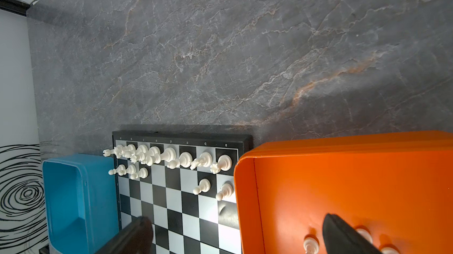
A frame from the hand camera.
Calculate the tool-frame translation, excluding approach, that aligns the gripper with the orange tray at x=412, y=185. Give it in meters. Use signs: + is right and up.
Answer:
[0.154, -0.028]
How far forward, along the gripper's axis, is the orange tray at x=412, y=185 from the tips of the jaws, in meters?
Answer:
0.052
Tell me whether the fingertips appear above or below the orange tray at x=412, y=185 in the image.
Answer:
below
